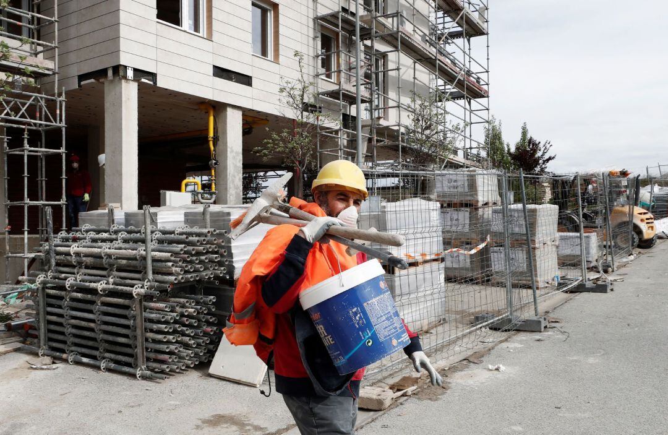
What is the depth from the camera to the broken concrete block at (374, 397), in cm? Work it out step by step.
Edges: (358, 397), (393, 397)
Physical span across the line of sight ~ 29.2 cm
Span in pixels = 393 - 358 = 35 px
Focal length ~ 540 px
Depth = focal length * physical span / span in pixels = 540 * 29.2 / 35 = 450.5 cm
